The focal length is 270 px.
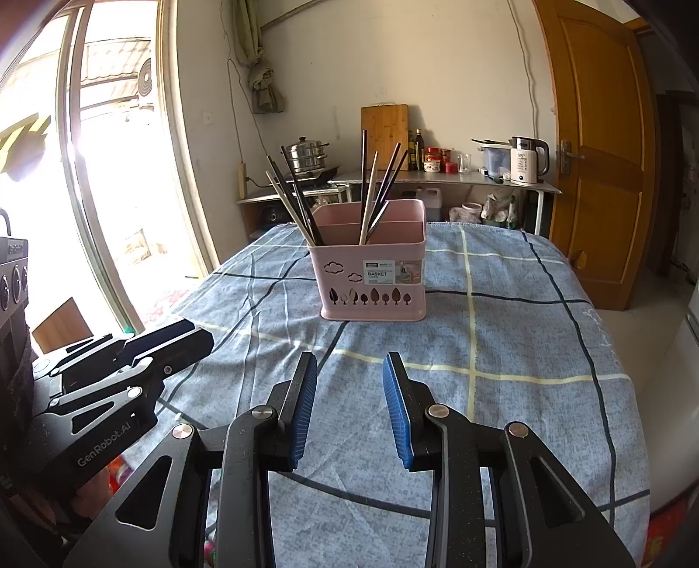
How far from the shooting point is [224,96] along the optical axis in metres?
1.210

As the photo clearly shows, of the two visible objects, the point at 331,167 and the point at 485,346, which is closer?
the point at 485,346

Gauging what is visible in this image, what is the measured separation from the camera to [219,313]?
422mm

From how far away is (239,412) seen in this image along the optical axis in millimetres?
253

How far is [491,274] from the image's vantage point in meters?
0.415

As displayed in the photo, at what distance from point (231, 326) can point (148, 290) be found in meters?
2.632

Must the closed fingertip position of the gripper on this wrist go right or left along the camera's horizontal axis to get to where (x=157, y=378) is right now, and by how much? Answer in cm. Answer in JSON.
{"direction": "left", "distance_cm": 10.0}

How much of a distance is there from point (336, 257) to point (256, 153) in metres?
1.681

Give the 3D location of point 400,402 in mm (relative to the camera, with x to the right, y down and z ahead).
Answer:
(18, 37, 85)

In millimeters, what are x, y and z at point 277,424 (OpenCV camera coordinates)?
(-22, 41, 76)

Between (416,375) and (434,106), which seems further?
(434,106)

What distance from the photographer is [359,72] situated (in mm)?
1307

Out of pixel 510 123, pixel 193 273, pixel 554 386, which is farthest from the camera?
pixel 193 273

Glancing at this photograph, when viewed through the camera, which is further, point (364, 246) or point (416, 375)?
point (364, 246)

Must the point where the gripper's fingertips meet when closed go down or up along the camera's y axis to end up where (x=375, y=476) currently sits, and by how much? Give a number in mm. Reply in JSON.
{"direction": "down", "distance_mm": 114}

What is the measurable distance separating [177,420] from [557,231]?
5.475 ft

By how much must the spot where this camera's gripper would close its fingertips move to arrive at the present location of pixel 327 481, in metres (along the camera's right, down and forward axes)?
(-0.019, 0.121, 0.056)

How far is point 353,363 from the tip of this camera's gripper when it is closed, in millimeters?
175

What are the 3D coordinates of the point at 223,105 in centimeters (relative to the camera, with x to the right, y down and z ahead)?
(-76.7, -116.2, 123.4)

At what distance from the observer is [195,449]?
0.060m

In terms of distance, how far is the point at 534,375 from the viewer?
0.763ft

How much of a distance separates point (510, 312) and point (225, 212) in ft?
5.280

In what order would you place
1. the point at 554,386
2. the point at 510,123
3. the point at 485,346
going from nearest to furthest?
the point at 554,386
the point at 485,346
the point at 510,123

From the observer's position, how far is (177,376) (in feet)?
0.990

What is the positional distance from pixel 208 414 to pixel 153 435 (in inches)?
3.22

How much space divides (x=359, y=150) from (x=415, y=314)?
159.7cm

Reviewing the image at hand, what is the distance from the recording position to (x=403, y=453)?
0.235 feet
